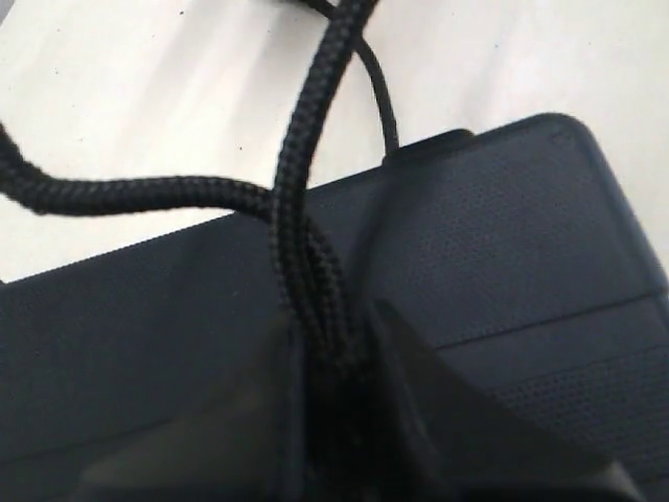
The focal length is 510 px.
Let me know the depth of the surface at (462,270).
5.3 inches

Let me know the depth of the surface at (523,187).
5.5 inches

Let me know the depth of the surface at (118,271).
6.4 inches

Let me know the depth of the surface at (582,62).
8.9 inches

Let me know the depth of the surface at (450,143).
6.1 inches

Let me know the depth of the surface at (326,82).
3.9 inches

